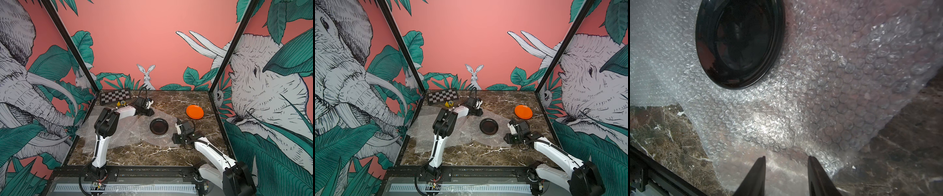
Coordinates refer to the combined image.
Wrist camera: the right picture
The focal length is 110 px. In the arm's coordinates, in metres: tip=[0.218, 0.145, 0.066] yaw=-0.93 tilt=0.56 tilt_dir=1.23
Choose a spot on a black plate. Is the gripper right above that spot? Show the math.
Black plate: at (738, 42)
Going straight down, the gripper lands at: (799, 141)
Gap right in the image ≈ -0.086 m
Gap up in the image ≈ 0.126 m
Image right, in the arm's axes = (cos(yaw), sin(yaw)) = (cos(-0.93), sin(-0.93)) = (0.598, -0.802)
Image up, in the arm's axes = (-sin(yaw), cos(yaw)) = (0.802, 0.598)
Move = gap right × image right + gap up × image up = -0.086 × (0.598, -0.802) + 0.126 × (0.802, 0.598) = (0.050, 0.144) m
Target = tip + move = (0.218, 0.145) + (0.050, 0.144) = (0.268, 0.289) m
Distance to move = √(0.050² + 0.144²) = 0.152 m
Lined up (within 0.02 m)? 0.152 ≥ 0.02, so no
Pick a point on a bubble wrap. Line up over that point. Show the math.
Bubble wrap: at (833, 84)
Going straight down, the gripper lands at: (799, 141)
Gap right in the image ≈ 0.042 m
Gap up in the image ≈ 0.068 m
Image right, in the arm's axes = (cos(yaw), sin(yaw)) = (cos(-0.93), sin(-0.93)) = (0.598, -0.802)
Image up, in the arm's axes = (-sin(yaw), cos(yaw)) = (0.802, 0.598)
Move = gap right × image right + gap up × image up = 0.042 × (0.598, -0.802) + 0.068 × (0.802, 0.598) = (0.080, 0.007) m
Target = tip + move = (0.218, 0.145) + (0.080, 0.007) = (0.298, 0.152) m
Distance to move = √(0.080² + 0.007²) = 0.080 m
Lined up to begin with (within 0.02 m)? 0.080 ≥ 0.02, so no
